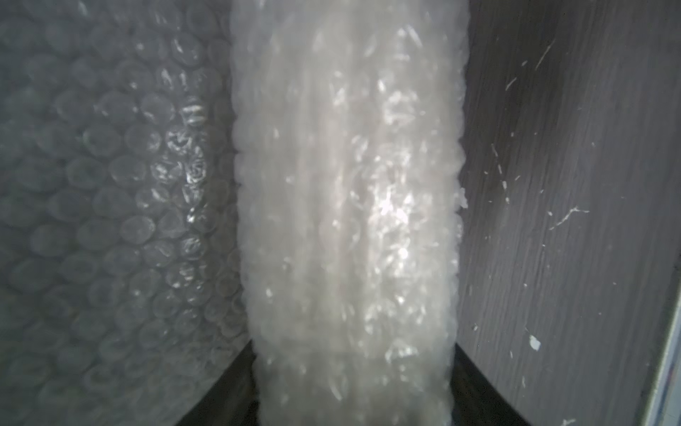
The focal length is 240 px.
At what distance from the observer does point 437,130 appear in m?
0.061

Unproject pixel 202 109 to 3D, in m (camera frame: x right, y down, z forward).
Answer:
(-0.054, -0.034, 0.090)

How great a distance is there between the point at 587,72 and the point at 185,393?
0.252 m

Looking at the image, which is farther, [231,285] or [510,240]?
[510,240]

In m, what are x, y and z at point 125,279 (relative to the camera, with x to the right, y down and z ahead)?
(-0.084, 0.026, 0.090)

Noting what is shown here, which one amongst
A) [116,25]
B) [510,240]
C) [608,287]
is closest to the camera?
[116,25]

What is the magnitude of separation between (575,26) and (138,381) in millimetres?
263

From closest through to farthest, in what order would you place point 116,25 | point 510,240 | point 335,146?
point 335,146 → point 116,25 → point 510,240

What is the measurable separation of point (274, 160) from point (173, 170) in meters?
0.055

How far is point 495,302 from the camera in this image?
135 millimetres

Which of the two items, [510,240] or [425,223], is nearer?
[425,223]

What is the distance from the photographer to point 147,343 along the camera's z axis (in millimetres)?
95

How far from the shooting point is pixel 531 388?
14.8 centimetres

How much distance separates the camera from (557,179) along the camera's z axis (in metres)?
0.136

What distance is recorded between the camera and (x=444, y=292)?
0.069m

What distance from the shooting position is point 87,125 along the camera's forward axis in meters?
0.083

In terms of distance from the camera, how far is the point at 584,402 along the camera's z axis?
16.0 cm

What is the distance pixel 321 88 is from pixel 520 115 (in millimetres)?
123

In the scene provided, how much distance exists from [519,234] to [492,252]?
19 mm

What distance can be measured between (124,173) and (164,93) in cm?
3.1

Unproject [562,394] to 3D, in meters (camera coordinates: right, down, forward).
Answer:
(0.141, 0.114, 0.154)

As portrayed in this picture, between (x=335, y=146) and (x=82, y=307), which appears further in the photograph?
(x=82, y=307)

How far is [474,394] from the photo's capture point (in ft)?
0.212
